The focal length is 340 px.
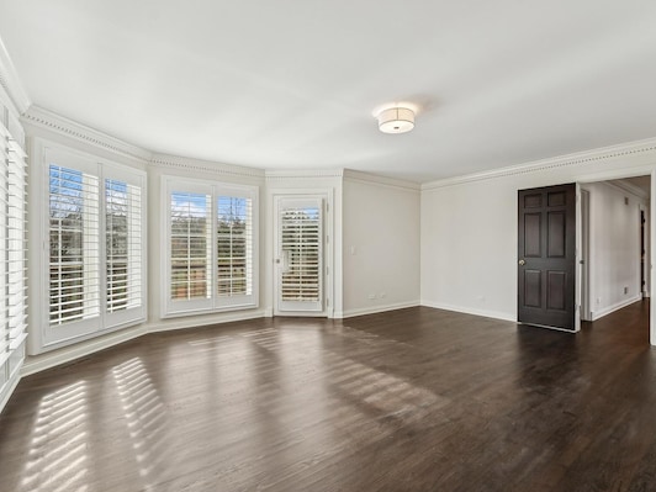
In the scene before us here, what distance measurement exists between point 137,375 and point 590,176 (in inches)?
235

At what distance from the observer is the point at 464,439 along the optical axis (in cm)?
212

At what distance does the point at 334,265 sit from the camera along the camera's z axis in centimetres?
589

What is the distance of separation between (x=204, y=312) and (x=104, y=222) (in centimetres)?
187

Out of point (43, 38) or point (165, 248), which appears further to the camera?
point (165, 248)

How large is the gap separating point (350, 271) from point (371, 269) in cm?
48

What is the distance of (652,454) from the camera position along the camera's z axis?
1869 millimetres

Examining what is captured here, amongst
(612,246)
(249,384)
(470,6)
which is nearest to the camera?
(470,6)

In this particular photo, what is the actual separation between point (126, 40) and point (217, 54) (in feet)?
1.76

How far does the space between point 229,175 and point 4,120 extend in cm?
293

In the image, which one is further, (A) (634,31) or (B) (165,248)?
(B) (165,248)

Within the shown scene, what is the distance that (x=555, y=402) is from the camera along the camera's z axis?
8.38 ft

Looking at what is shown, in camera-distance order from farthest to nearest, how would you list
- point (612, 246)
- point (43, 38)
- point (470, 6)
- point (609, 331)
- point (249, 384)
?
point (612, 246)
point (609, 331)
point (249, 384)
point (43, 38)
point (470, 6)

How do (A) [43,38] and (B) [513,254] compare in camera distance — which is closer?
(A) [43,38]

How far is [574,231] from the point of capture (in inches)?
181

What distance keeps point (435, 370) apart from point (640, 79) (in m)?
2.99

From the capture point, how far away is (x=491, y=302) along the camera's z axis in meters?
5.72

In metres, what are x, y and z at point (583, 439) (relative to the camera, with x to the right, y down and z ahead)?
(1.63, 1.23, 2.05)

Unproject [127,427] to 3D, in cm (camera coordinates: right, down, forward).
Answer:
(-135, 124, 244)

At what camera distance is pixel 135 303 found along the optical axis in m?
4.71

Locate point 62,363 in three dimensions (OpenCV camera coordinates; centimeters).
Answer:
(-275, 123, 380)

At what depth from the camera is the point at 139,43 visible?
7.67 feet

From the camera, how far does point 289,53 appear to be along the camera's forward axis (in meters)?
2.39
